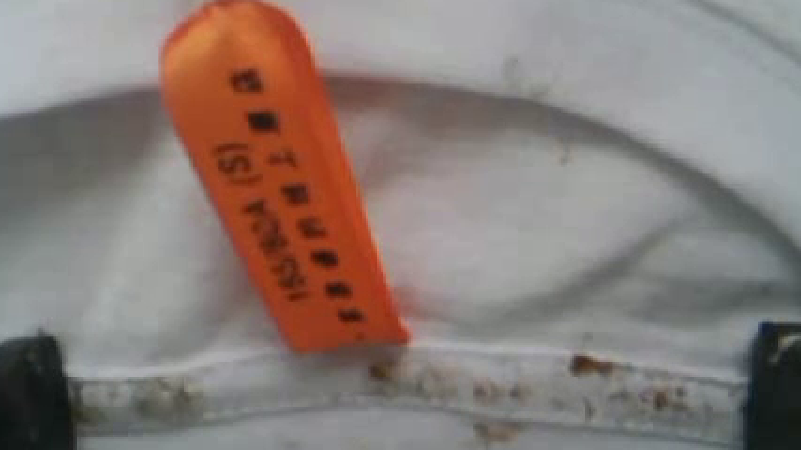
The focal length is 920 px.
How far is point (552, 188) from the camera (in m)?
0.11
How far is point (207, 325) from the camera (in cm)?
12.0
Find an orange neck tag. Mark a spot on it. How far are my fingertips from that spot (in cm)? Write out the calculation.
Where the fingertips would meet: at (406, 400), depth ≈ 12.0 cm
Orange neck tag: at (282, 177), depth ≈ 9.7 cm
Ahead = object depth - fingertip depth = 9.7 - 12.0 = -2.3 cm
Right of the fingertips ≈ -1.3 cm
Down from the fingertips ≈ -3.0 cm
Distance = sqrt(ahead^2 + right^2 + down^2) = sqrt((-2.3)^2 + (-1.3)^2 + (-3.0)^2) = 4.0 cm
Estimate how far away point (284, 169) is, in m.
0.10
